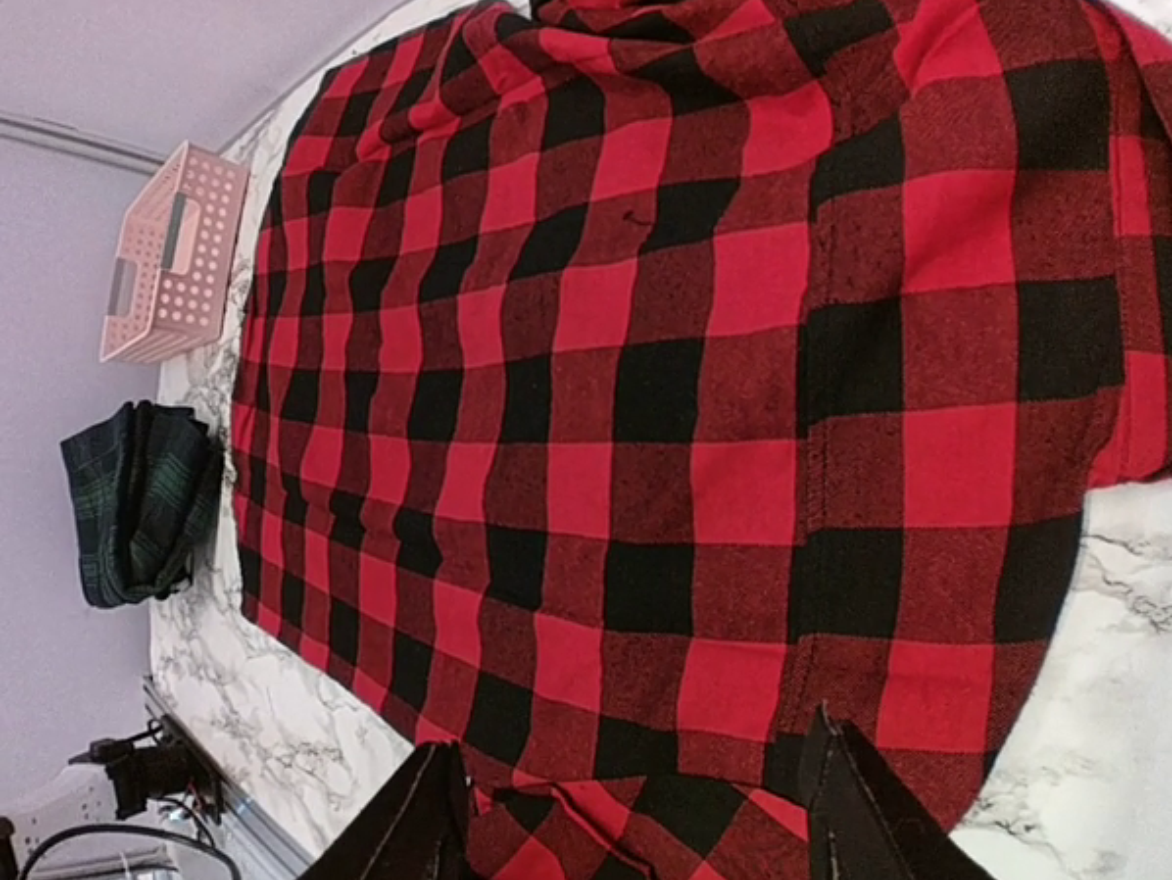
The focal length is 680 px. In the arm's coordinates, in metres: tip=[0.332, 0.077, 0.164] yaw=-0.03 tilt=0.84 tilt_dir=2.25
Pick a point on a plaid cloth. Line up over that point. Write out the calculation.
Plaid cloth: at (716, 320)
Spot straight below the gripper: (870, 634)
Offset right in the picture ≈ -0.049 m
Offset up in the picture ≈ 0.115 m
Picture right, in the arm's axes = (cos(yaw), sin(yaw)) = (cos(-0.03), sin(-0.03)) = (1.000, -0.030)
Picture up, in the arm's axes = (-sin(yaw), cos(yaw)) = (0.030, 1.000)
Move = offset right × picture right + offset up × picture up = -0.049 × (1.000, -0.030) + 0.115 × (0.030, 1.000) = (-0.046, 0.116) m
New position = tip + move = (0.332, 0.077) + (-0.046, 0.116) = (0.286, 0.193) m
Distance to move = √((-0.046)² + 0.116²) = 0.125 m
Lined up before the move (within 0.02 m)? 0.125 ≥ 0.02, so no
